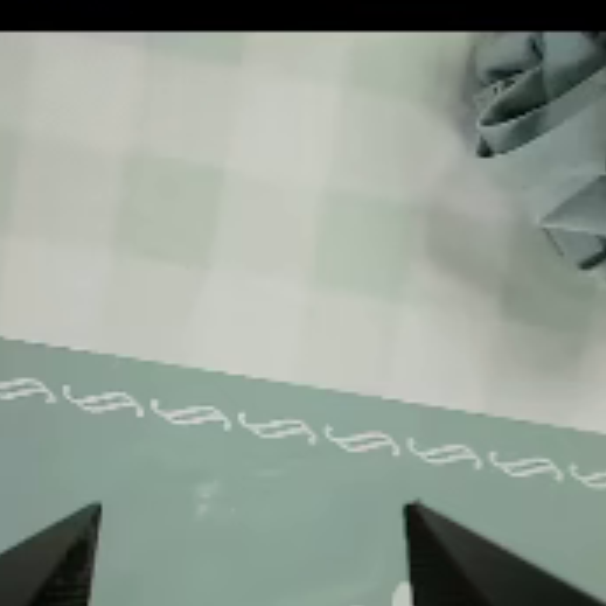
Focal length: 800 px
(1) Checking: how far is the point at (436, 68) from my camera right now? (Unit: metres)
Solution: Around 0.340 meters.
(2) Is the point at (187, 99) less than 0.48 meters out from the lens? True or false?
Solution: true
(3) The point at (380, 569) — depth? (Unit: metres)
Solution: Its depth is about 0.333 meters.
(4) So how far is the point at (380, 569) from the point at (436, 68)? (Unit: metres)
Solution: Around 0.208 meters.
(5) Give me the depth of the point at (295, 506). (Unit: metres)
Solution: Roughly 0.327 meters.
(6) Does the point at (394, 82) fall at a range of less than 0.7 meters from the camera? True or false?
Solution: true
